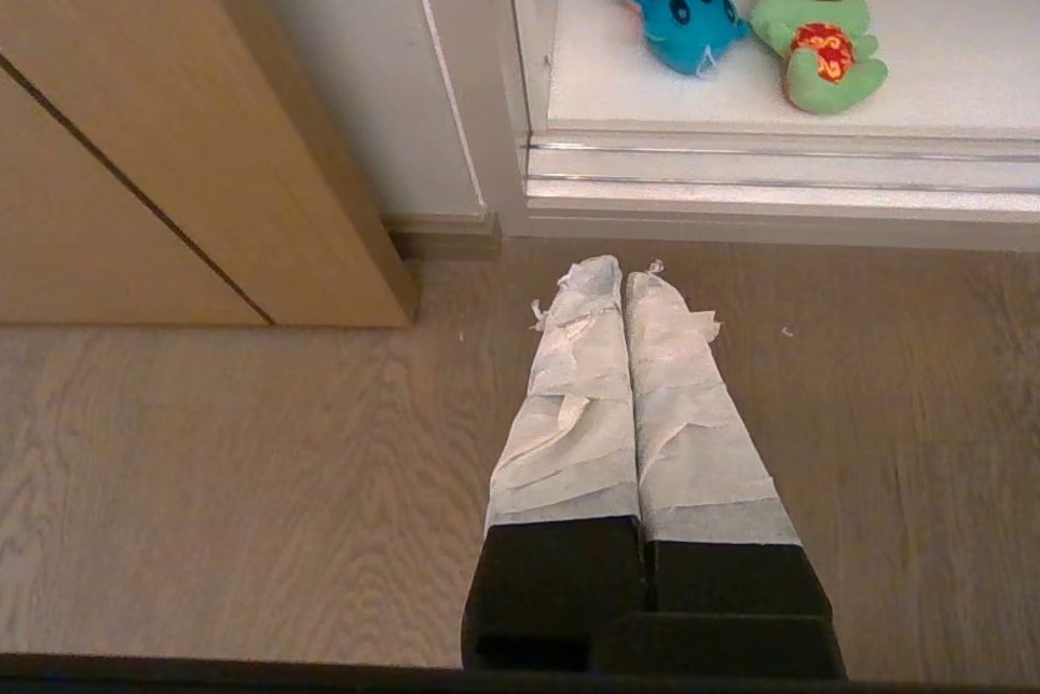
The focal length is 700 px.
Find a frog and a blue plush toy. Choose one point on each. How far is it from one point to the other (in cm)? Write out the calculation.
Frog: at (809, 15), depth ≈ 76.1 cm
Blue plush toy: at (694, 23), depth ≈ 76.6 cm
Offset across the image ≈ 12.5 cm
Depth offset = 76.6 − 76.1 = 0.5 cm
Straight-line distance = √(offset across the image² + depth offset²) = √(12.5² + 0.5²) = 12.5 cm
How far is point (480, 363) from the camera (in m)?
0.788
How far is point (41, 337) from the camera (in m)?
0.837
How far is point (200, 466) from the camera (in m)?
0.759
